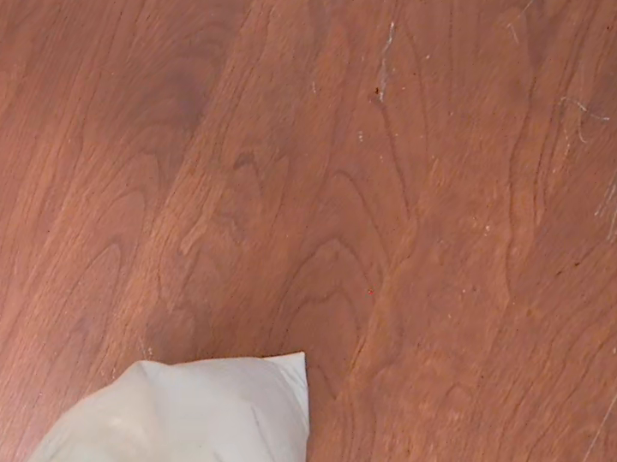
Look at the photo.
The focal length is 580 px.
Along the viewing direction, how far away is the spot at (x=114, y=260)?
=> Maybe 37.4 centimeters.
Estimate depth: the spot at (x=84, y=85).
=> Somewhere near 39.5 centimeters.
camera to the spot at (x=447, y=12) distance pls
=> Maybe 42.2 centimeters.
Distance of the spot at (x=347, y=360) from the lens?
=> About 37.5 centimeters from the camera.
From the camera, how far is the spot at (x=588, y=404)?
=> About 38.2 centimeters.
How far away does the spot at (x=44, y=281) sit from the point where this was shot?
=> Looks like 36.7 centimeters.
